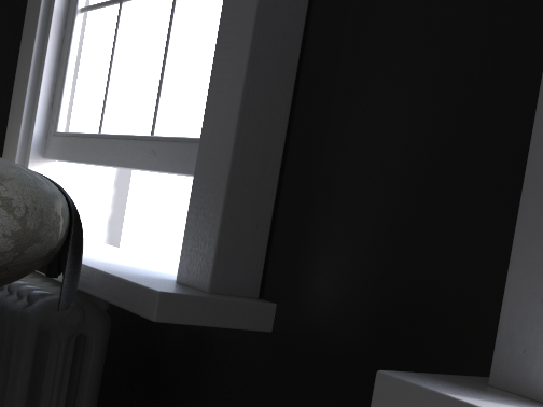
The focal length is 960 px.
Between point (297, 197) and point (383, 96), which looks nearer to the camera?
point (383, 96)

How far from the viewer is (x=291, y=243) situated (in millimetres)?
2201

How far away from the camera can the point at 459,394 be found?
1270 mm

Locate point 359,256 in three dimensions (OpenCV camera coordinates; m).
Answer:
(0.18, 0.11, 1.97)

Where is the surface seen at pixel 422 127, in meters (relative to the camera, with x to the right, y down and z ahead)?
(0.30, -0.15, 1.86)

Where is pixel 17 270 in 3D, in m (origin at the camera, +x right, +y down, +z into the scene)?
(-0.53, 0.14, 2.07)

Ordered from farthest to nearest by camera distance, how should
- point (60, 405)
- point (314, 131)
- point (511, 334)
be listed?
point (60, 405), point (314, 131), point (511, 334)

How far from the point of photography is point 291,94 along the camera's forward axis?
7.49 ft

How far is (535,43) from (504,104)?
12 cm

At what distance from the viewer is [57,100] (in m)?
3.60

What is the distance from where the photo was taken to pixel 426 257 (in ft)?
5.86

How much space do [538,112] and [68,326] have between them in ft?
5.07

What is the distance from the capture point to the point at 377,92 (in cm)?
200

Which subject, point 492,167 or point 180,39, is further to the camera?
point 180,39

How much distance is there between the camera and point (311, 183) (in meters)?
2.17

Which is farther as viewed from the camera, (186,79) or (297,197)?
(186,79)

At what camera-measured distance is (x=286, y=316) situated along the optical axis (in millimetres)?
2173

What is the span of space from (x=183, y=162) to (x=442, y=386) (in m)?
1.43

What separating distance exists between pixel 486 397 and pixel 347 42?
1062 millimetres

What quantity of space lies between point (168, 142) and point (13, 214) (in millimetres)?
1063

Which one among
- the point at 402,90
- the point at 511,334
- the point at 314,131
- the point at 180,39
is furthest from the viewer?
the point at 180,39

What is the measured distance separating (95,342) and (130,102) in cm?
83

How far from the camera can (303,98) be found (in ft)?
7.39
